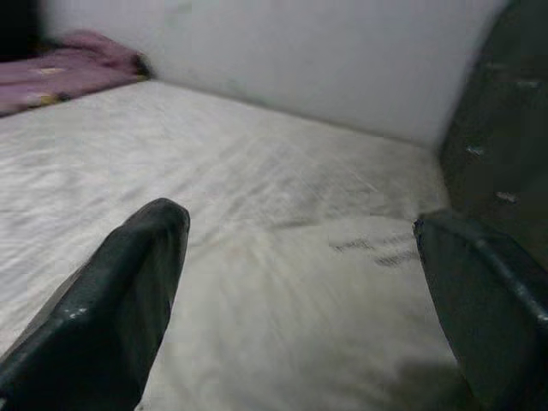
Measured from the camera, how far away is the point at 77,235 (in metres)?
0.648

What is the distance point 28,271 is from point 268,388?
1.551ft

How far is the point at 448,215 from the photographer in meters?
0.094

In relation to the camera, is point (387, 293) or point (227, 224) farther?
point (227, 224)

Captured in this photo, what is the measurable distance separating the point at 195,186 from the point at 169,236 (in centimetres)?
78.6

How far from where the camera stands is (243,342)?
1.085 feet

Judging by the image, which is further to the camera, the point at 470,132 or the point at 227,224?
the point at 470,132

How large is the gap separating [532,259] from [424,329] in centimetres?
36.7

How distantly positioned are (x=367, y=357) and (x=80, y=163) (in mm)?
816

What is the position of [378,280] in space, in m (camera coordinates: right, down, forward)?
(0.128, 0.096, 0.423)

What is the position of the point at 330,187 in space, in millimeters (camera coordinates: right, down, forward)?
(154, -38, 942)

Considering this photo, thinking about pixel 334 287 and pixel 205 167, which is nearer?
pixel 334 287

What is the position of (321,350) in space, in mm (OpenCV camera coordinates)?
(47, 146, 340)

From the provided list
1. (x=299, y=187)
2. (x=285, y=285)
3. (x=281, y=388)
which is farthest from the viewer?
(x=299, y=187)

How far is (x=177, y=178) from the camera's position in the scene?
2.857ft

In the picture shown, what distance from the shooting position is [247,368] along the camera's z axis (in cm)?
31.3

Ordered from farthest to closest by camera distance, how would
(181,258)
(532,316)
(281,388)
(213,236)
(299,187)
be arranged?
1. (299,187)
2. (213,236)
3. (281,388)
4. (181,258)
5. (532,316)

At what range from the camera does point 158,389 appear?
0.292 meters

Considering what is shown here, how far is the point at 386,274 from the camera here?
435 millimetres

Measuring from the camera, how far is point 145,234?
0.244 feet

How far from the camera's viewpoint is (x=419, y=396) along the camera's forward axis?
36.0cm

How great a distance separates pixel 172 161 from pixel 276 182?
0.937ft

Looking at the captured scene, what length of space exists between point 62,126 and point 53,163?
24.5cm
